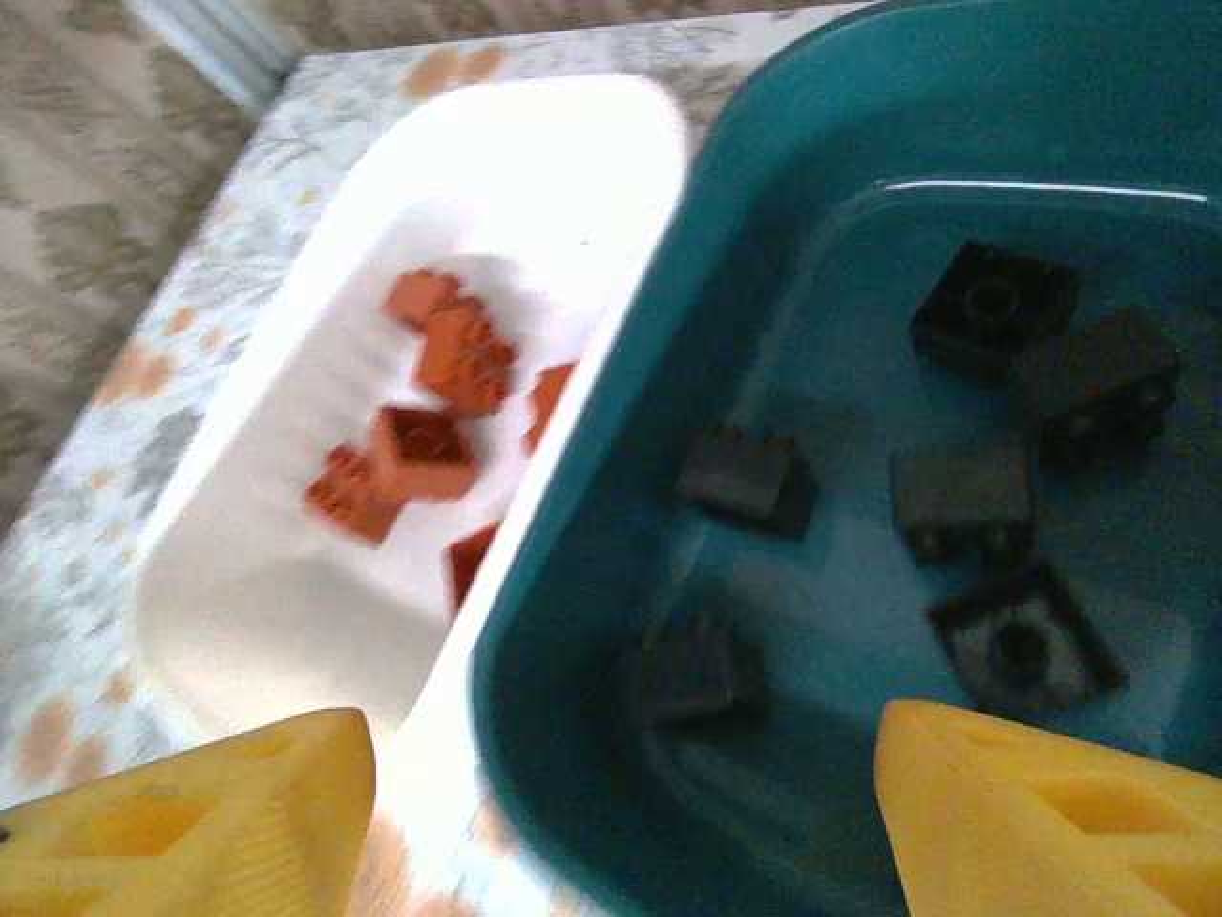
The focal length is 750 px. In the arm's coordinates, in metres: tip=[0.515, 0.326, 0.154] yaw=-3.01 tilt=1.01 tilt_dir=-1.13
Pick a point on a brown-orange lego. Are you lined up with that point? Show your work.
Brown-orange lego: pixel (422, 453)
Where the gripper would land if lowered vertically: (835, 800)
Gap right in the image ~ -0.125 m
Gap up in the image ~ 0.121 m
Image right, in the arm's axes = (cos(yaw), sin(yaw)) = (cos(-3.01), sin(-3.01)) = (-0.991, -0.131)
Image up, in the arm's axes = (-sin(yaw), cos(yaw)) = (0.131, -0.991)
Move = gap right * image right + gap up * image up = -0.125 * (-0.991, -0.131) + 0.121 * (0.131, -0.991) = (0.140, -0.104) m
Goal = tip + move = (0.515, 0.326) + (0.140, -0.104) = (0.655, 0.222) m
Length of the move = sqrt(0.140**2 + (-0.104)**2) = 0.174 m
Lined up (within 0.02 m)? 0.174 >= 0.02, so no
